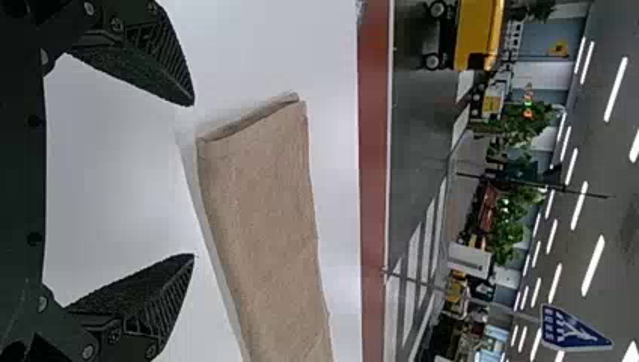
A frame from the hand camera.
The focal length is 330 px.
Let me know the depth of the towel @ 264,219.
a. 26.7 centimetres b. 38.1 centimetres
b.

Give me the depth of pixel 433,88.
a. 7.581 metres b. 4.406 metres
b.

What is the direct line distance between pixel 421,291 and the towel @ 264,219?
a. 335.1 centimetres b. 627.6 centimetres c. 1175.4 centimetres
b.

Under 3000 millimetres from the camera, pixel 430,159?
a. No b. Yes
a.

